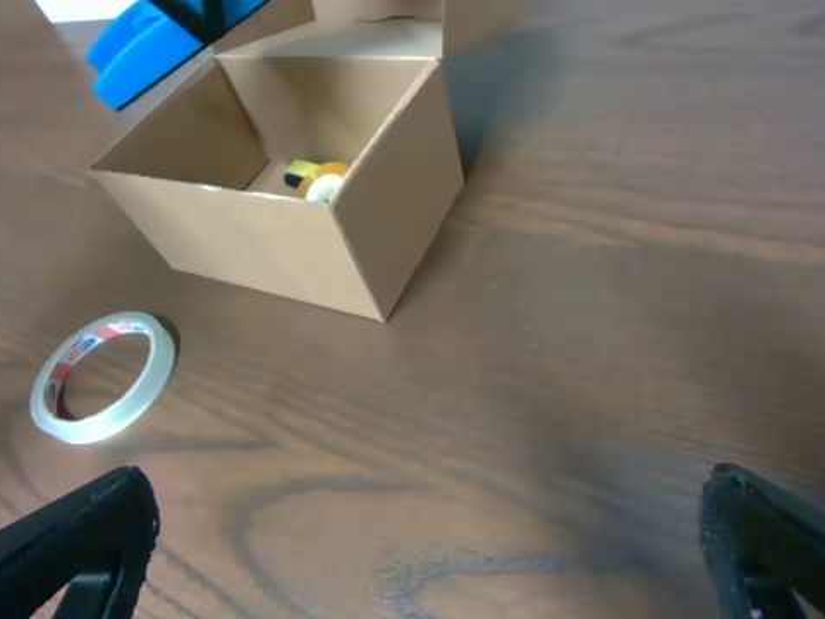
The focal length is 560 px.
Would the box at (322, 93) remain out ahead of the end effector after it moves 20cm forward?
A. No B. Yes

B

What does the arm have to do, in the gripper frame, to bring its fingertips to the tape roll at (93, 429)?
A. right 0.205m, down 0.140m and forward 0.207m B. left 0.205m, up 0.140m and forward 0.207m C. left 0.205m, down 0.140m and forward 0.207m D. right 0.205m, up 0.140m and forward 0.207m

C

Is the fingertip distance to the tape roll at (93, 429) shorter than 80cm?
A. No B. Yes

B

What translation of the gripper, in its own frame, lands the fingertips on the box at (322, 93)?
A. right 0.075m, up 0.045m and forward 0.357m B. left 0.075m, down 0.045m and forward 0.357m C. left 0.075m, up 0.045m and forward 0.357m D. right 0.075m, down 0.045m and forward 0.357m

C

